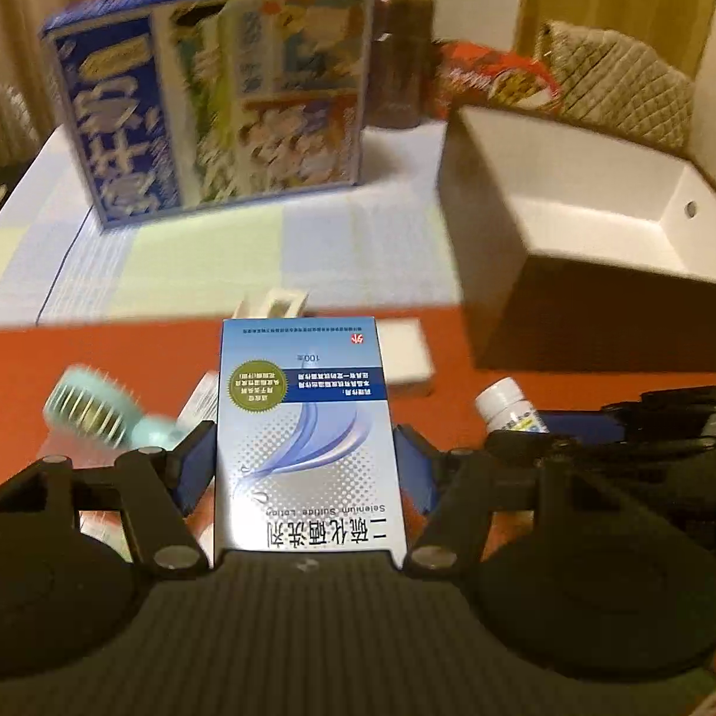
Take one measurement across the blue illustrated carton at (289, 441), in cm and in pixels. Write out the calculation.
Actual span: about 5.5 cm
Endpoints: (217, 441), (393, 441)
Span in pixels = 393 - 217 = 176 px
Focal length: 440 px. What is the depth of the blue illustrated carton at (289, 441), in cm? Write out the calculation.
Distance = focal length * actual span / span in pixels = 440 * 5.5 / 176 = 13.8 cm
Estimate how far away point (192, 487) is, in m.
0.110
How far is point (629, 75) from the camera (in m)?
0.529
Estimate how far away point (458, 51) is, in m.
0.510
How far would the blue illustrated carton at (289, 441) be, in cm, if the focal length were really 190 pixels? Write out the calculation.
Distance = focal length * actual span / span in pixels = 190 * 5.5 / 176 = 5.9 cm
